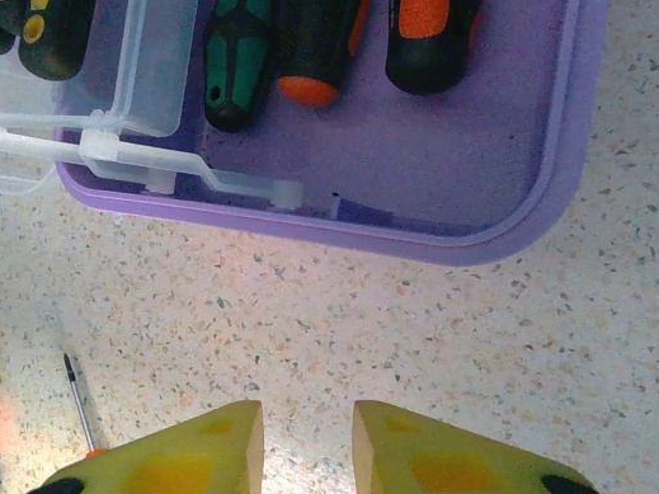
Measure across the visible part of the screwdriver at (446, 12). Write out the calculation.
Real size: about 2.8 cm
Edges: (390, 9), (478, 14)
Apparent size = sqrt((478 - 390)^2 + (14 - 9)^2) = 88 px
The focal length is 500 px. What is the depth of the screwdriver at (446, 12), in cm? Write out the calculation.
Distance from the camera = focal length * real size / apparent size = 500 * 2.8 / 88 = 15.9 cm
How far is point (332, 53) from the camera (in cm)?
17.3
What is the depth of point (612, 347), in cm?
15.6
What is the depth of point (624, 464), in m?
0.153
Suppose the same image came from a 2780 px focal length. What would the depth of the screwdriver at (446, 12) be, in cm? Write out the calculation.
Distance from the camera = focal length * real size / apparent size = 2780 * 2.8 / 88 = 88.5 cm
